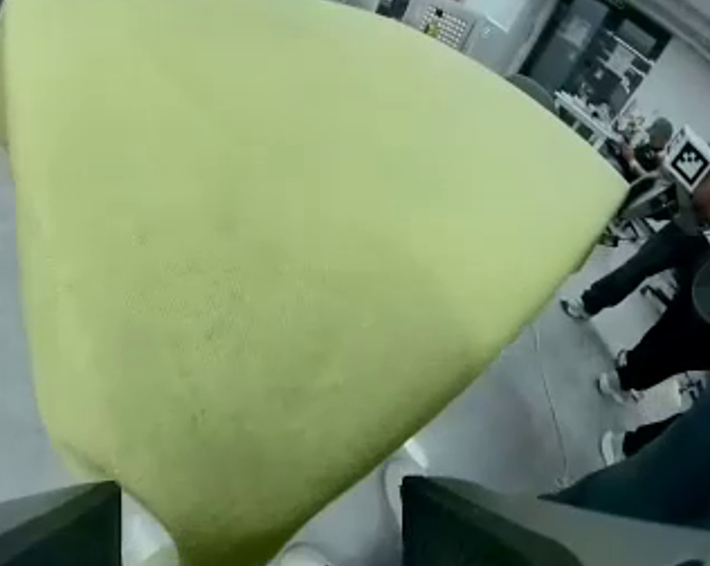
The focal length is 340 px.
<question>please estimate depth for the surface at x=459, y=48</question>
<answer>189.5 cm</answer>
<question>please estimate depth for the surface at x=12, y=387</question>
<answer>80.3 cm</answer>
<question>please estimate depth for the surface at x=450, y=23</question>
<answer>186.8 cm</answer>
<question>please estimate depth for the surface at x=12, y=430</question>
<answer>72.8 cm</answer>
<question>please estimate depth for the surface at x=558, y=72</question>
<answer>758.0 cm</answer>
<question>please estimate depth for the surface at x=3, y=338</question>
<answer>87.6 cm</answer>
